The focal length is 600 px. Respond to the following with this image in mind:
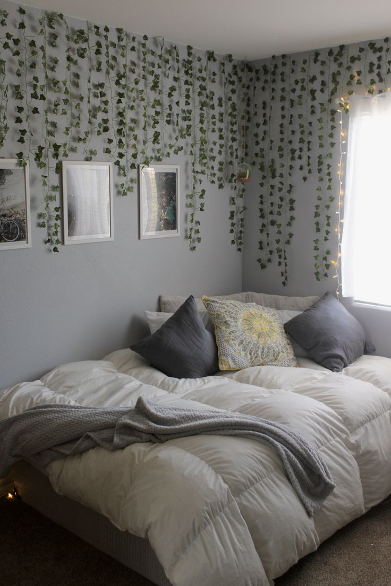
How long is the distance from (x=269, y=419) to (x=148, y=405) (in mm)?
548

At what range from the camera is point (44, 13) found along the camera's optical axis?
3.12 m

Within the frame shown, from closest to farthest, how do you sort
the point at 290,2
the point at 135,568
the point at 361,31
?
the point at 135,568 < the point at 290,2 < the point at 361,31

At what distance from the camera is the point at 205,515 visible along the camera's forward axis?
2.16m

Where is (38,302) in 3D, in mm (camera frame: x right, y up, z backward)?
(-864, -54, -3316)

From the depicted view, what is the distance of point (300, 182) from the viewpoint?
4.25 meters

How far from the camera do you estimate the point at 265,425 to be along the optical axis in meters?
2.56

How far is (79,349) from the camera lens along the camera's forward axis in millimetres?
3588

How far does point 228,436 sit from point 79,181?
172cm

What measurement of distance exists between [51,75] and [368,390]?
238cm

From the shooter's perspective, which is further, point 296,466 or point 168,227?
point 168,227

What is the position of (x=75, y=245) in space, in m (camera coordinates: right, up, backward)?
(-0.69, 0.27, -3.46)

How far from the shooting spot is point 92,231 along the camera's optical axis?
11.6 ft

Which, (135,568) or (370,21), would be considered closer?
(135,568)

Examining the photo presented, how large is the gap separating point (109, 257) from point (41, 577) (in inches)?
72.2

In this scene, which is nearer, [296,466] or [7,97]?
[296,466]

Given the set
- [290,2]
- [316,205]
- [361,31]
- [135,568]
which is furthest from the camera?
[316,205]

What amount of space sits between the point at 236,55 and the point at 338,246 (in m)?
1.52

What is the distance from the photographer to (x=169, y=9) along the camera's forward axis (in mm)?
3080

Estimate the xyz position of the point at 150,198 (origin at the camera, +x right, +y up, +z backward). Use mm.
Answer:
(-289, 610, -3873)

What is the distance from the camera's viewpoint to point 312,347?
12.2 feet

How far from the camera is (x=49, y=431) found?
8.74ft

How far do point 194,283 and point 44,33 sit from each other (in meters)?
1.90
